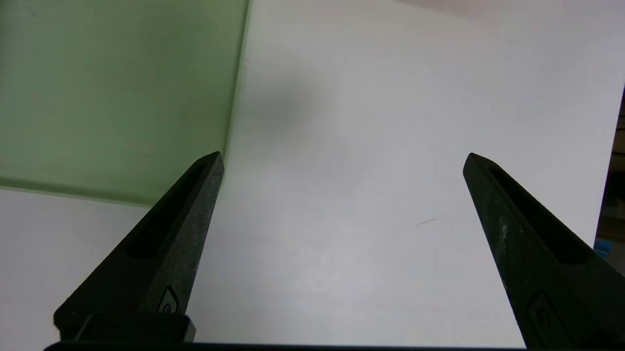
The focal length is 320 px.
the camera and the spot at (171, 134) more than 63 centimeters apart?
No
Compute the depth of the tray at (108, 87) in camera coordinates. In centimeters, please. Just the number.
26.4
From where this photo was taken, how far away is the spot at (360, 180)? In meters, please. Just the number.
0.302
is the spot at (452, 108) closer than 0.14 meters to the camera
No
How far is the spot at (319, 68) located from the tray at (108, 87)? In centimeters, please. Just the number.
18.2
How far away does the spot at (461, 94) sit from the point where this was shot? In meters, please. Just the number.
0.317
